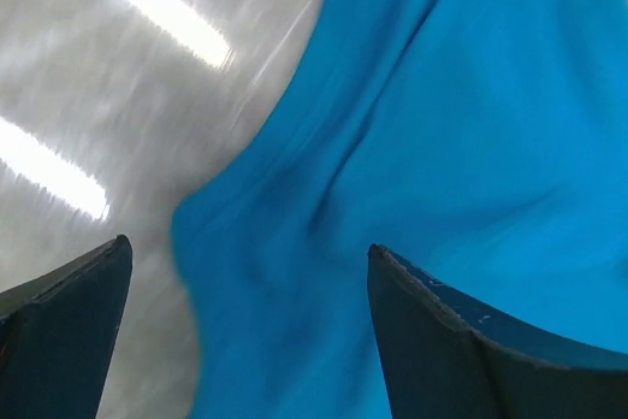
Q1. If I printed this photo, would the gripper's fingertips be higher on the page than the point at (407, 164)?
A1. no

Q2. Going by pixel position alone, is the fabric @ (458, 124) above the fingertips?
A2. yes

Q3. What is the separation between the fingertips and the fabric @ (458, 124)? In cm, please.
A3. about 14.7 centimeters

